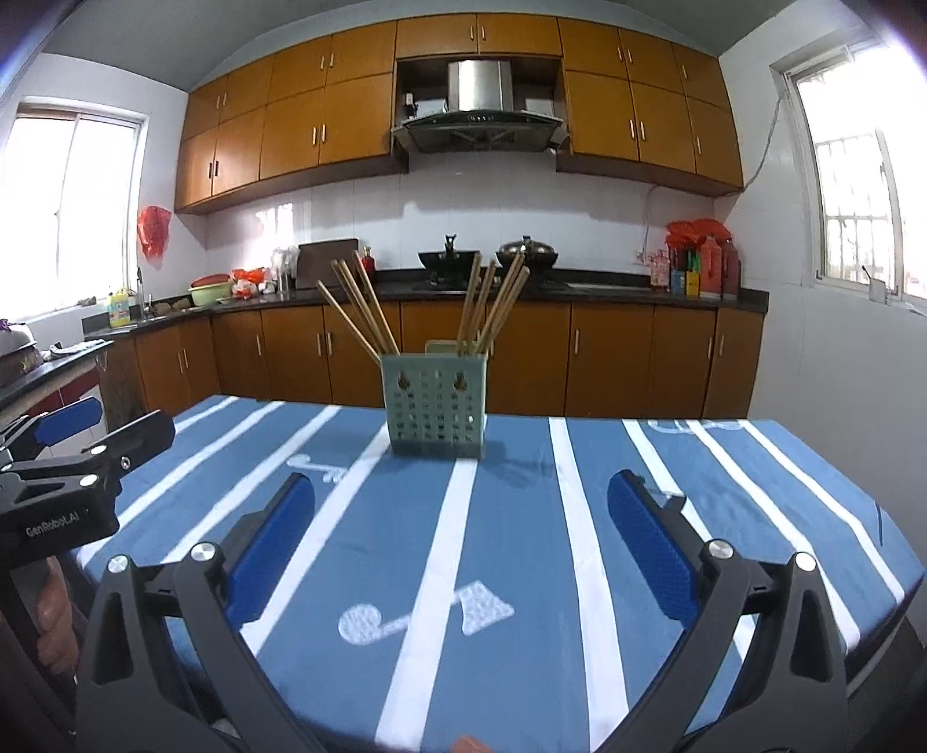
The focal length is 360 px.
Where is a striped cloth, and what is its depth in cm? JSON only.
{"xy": [445, 599], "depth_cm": 24.6}
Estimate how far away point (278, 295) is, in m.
1.831
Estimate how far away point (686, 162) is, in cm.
138.5
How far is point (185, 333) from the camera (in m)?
1.414
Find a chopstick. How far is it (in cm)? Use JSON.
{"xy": [375, 302], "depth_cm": 40.1}
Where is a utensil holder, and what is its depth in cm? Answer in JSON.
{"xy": [433, 390], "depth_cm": 43.7}
